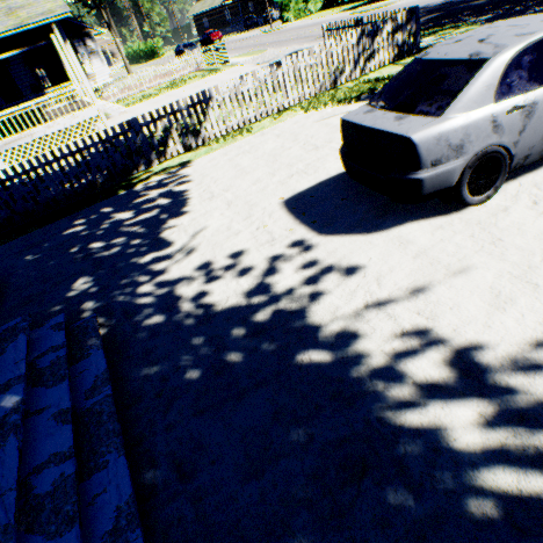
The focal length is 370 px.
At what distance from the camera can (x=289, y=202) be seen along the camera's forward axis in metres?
6.24

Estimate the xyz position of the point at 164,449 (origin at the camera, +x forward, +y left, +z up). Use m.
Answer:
(3.02, 0.91, -1.50)

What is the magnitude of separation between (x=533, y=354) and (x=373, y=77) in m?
11.2

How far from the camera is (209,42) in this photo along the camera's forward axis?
54222 millimetres

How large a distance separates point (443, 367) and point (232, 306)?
2.31 meters

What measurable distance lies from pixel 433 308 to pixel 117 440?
3.07 m

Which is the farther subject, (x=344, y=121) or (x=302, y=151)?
(x=302, y=151)

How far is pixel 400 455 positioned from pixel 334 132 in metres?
7.42

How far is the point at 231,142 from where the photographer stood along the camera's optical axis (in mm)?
10221

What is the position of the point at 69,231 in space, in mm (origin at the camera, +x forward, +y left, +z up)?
(7926, 4385, 852)

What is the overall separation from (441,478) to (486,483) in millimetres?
254

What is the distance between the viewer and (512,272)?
3.69 meters

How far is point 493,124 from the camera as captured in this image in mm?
4248

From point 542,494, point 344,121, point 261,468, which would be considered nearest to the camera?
point 542,494

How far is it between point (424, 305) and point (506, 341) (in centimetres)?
75

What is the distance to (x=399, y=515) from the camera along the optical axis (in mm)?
2248

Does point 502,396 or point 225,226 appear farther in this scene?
point 225,226

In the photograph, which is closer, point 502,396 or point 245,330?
point 502,396

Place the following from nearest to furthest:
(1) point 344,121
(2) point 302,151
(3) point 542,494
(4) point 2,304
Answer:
1. (3) point 542,494
2. (1) point 344,121
3. (4) point 2,304
4. (2) point 302,151

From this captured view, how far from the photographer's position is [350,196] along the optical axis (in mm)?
5840

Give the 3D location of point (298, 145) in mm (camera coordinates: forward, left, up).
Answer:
(8475, -591, 2797)

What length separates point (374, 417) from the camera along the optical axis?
2.81 meters

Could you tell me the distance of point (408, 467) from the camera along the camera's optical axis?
8.09 ft
